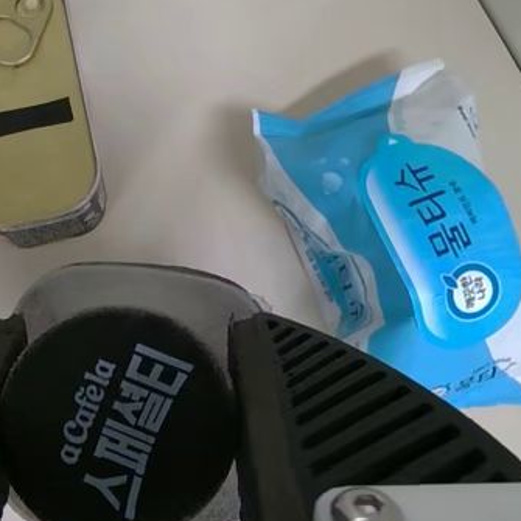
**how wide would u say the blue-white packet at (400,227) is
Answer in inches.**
3.2 inches

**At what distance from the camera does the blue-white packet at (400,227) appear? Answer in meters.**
0.208 meters from the camera.

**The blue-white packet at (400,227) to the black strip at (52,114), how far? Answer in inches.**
Straight line: 5.3 inches.

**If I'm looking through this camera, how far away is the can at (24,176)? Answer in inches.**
9.0 inches.

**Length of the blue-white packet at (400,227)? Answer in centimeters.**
Estimated 13.7 centimeters.

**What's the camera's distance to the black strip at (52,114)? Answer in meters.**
Roughly 0.231 meters.

